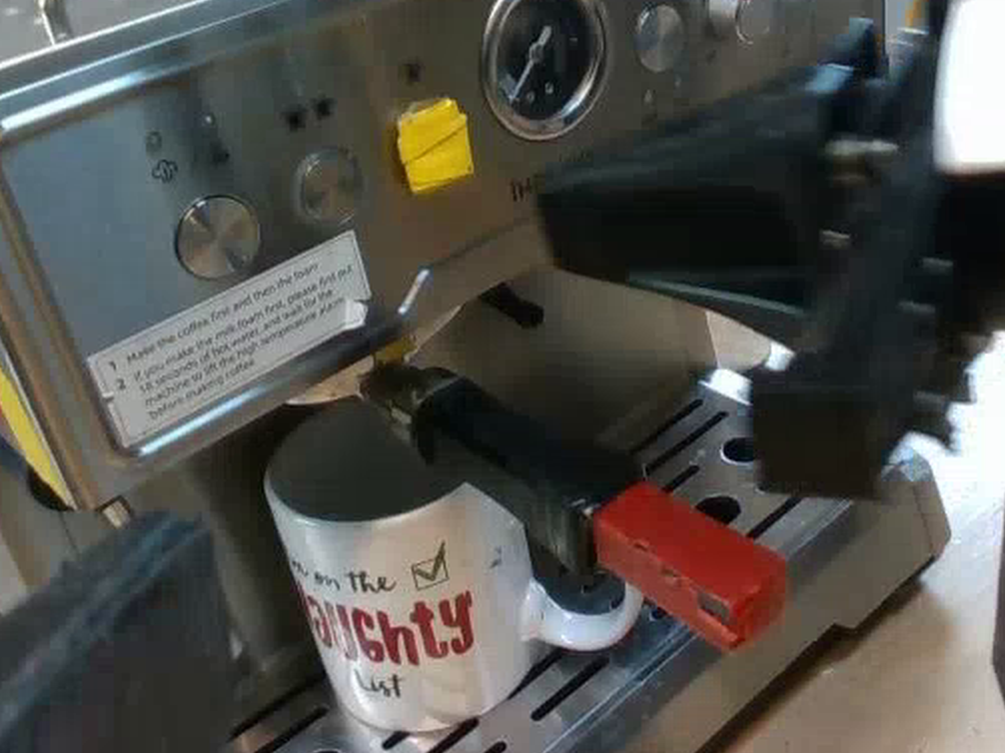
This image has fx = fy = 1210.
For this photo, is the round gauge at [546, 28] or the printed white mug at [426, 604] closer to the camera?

The round gauge

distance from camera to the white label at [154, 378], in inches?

Around 10.9 inches

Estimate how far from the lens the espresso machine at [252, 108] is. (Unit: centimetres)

Around 27.6 centimetres

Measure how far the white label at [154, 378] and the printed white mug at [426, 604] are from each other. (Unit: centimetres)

Around 15.4 centimetres

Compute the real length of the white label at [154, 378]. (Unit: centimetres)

Around 6.9 centimetres

